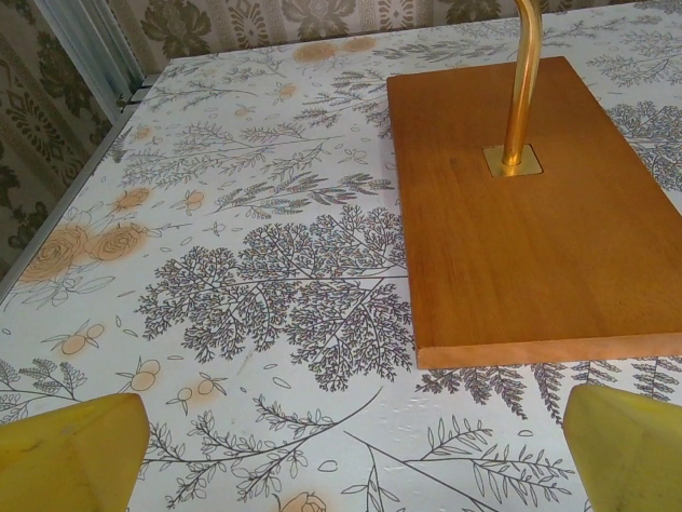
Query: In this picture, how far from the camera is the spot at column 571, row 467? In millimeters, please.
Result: 140 mm
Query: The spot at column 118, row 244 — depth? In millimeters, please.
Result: 249 mm
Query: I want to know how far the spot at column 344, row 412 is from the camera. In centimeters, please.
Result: 16.4 cm
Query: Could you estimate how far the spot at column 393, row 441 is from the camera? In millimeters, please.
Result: 154 mm
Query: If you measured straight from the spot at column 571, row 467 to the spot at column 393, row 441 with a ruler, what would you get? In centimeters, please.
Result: 6.1 cm
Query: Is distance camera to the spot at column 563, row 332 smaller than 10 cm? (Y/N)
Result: N
